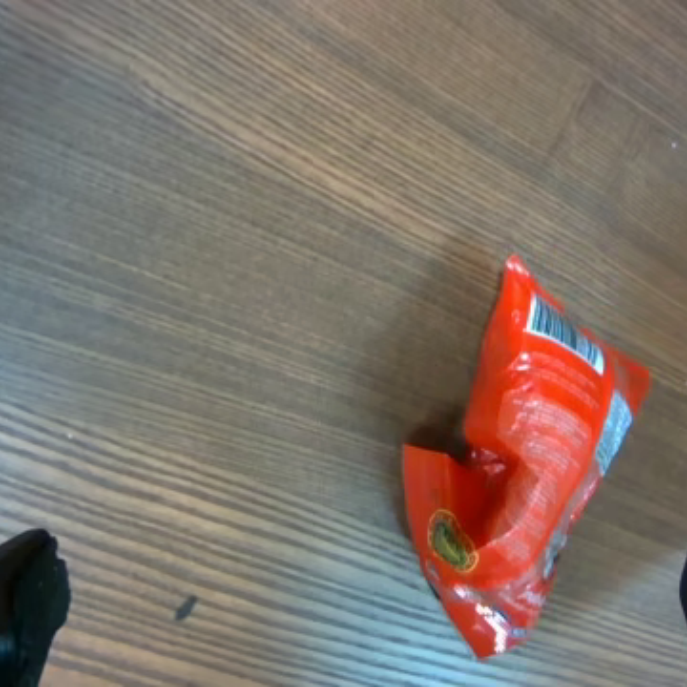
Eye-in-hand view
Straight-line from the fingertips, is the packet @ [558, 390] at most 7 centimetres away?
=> no
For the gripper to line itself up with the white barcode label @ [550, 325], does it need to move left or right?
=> right
